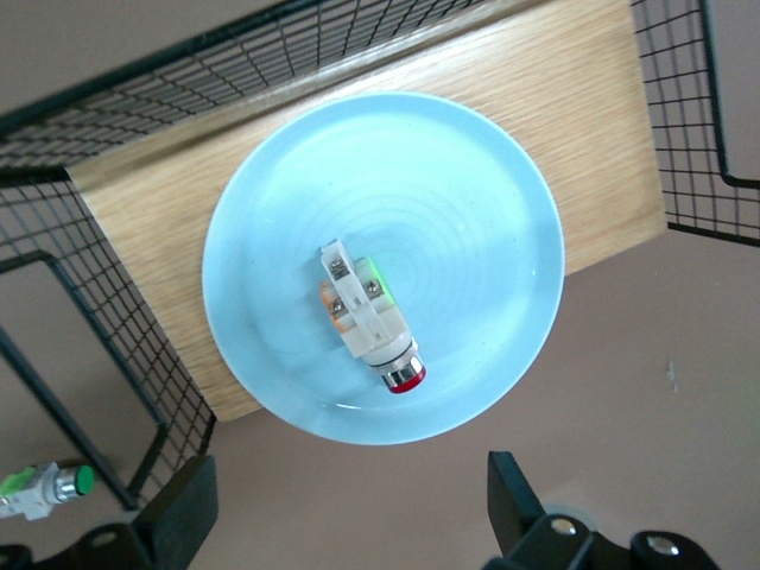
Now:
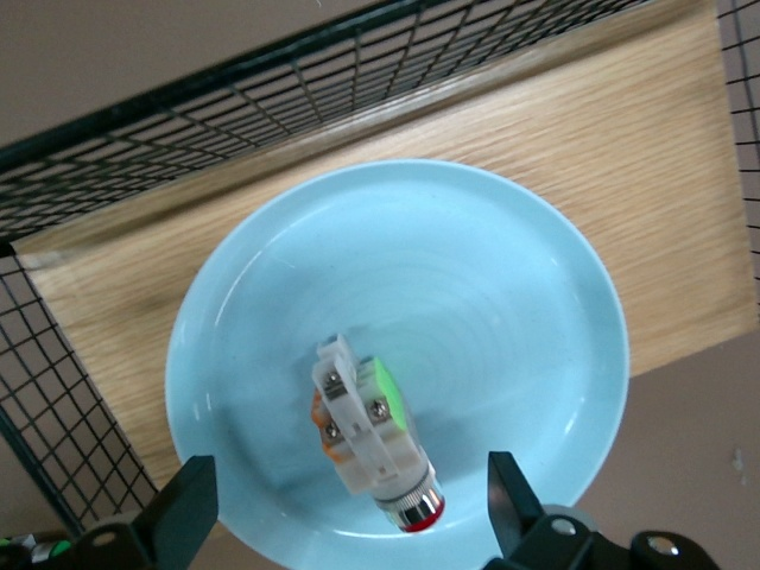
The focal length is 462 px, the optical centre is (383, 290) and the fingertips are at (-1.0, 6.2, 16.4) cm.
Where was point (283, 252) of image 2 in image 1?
[290, 172]
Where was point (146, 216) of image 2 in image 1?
[177, 144]
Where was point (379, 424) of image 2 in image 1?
[374, 298]
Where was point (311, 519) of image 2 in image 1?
[319, 397]
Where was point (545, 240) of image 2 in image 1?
[498, 159]
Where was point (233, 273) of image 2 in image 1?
[251, 189]
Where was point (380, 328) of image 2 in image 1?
[369, 234]
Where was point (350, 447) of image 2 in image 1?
[353, 317]
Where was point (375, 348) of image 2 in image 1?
[366, 250]
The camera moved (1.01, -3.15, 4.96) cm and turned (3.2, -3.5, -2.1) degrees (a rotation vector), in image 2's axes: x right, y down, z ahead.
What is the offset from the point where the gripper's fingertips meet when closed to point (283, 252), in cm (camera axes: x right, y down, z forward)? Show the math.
Same point in image 1: (290, 172)
Lens distortion: small
With the camera's turn undone = (290, 172) rotated by (-3.2, 3.5, 2.1) degrees = (324, 197)
Shift in y = 197 - 252 = -55 px
Pixels from centre = 197 - 290 = -93 px
Depth = (focal length * move down - pixels from centre * move ahead) / shift = (462 * (-3.15) - (-93) * 4.96) / (-55) = (-1455.3 - (-461.28)) / (-55) = -994.02 / (-55) = 18.1 cm
Right of the camera = (x - centre x) * depth / focal length = (283 - 383) * 18.1 / 462 = -3.9 cm
Down from the camera = (y - centre y) * depth / focal length = (252 - 290) * 18.1 / 462 = -1.5 cm
Offset = (right, down, depth) - fingertips = (-3.9, -1.5, 18.1) - (-1.0, 6.2, 16.4) = (-2.9, -7.7, 1.7) cm
Between the fingers? no
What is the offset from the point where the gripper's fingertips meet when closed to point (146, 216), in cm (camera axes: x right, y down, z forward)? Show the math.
Same point in image 1: (177, 144)
Lens distortion: small
With the camera's turn undone = (177, 144) rotated by (-3.2, 3.5, 2.1) degrees = (218, 168)
Shift in x = 218 - 146 = 72 px
Pixels from centre = 218 - 383 = -165 px
Depth = (focal length * move right - pixels from centre * move ahead) / shift = (462 * 1.01 - (-165) * 4.96) / 72 = (466.62 - (-818.4)) / 72 = 1285.02 / 72 = 17.8 cm
Right of the camera = (x - centre x) * depth / focal length = (146 - 383) * 17.8 / 462 = -9.1 cm
Down from the camera = (y - centre y) * depth / focal length = (216 - 290) * 17.8 / 462 = -2.9 cm
Offset = (right, down, depth) - fingertips = (-9.1, -2.9, 17.8) - (-1.0, 6.2, 16.4) = (-8.1, -9.1, 1.4) cm
Between the fingers? no
